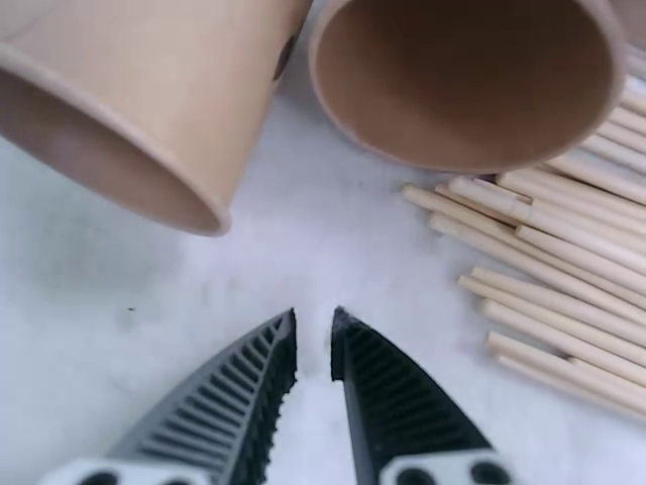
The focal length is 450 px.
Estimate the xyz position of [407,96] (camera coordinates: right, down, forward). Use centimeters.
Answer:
(2.6, -4.5, 13.9)

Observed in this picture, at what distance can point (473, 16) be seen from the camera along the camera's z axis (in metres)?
0.138

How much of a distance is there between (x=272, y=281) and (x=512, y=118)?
8.3cm

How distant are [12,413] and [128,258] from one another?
53mm

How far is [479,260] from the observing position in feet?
0.471

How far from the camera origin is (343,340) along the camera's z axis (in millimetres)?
113

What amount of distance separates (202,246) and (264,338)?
4.2 centimetres

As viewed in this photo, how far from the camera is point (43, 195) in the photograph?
0.459 feet

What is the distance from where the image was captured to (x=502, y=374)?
0.138 meters

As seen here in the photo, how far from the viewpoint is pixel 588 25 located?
0.296ft

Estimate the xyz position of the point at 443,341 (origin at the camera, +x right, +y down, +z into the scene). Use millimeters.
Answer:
(36, 30, 139)

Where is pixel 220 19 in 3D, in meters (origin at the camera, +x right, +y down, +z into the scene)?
(-0.020, -0.044, 0.090)

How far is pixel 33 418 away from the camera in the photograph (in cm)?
12.9

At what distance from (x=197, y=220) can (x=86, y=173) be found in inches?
1.32

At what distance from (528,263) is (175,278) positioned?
10.7cm

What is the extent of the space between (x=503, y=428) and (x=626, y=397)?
0.121 feet

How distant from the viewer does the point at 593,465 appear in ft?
0.441

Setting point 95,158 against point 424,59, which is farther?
point 424,59

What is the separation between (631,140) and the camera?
149 mm
